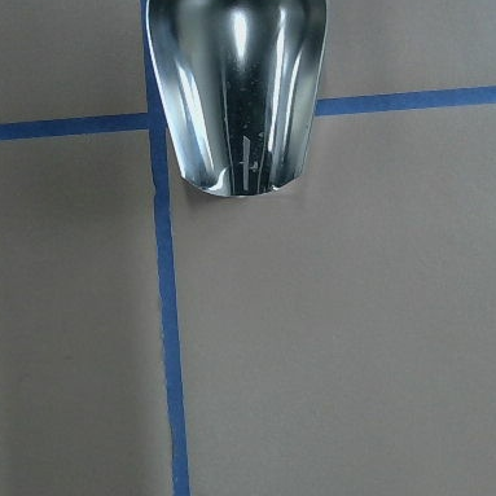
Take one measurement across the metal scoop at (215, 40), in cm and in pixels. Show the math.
Real size ≈ 9.4 cm
Opposite edges: (149, 40), (324, 40)
Size in the image = 324 - 149 = 175 px
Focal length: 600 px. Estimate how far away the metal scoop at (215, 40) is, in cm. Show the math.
Depth = focal length * real size / size in the image = 600 * 9.4 / 175 = 32.2 cm
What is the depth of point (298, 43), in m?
0.322
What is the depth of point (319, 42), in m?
0.322
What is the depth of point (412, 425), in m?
0.354
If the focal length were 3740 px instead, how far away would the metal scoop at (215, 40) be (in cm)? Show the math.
Depth = focal length * real size / size in the image = 3740 * 9.4 / 175 = 200.9 cm
